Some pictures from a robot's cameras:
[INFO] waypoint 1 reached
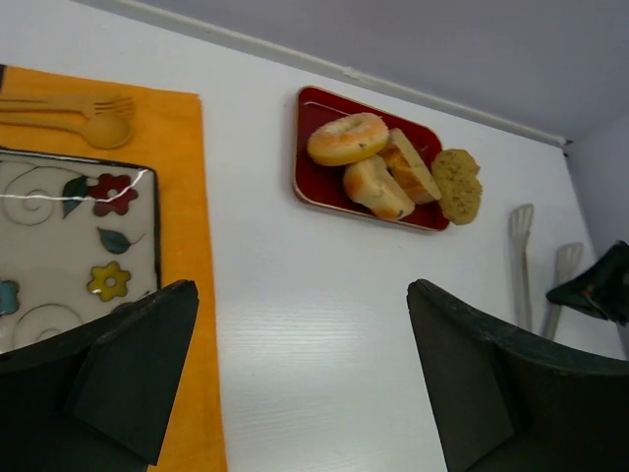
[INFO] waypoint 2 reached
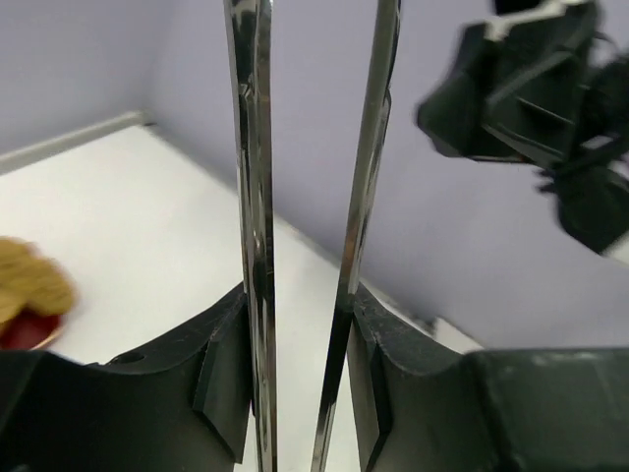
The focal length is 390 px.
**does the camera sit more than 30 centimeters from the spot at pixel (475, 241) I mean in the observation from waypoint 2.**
Yes

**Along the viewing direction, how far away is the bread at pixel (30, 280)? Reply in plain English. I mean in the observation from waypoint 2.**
Along the camera's viewing axis, the bread at pixel (30, 280) is 38.8 centimeters out.

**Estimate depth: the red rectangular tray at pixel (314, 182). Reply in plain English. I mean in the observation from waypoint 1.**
From the lens, the red rectangular tray at pixel (314, 182) is about 45.5 centimeters away.

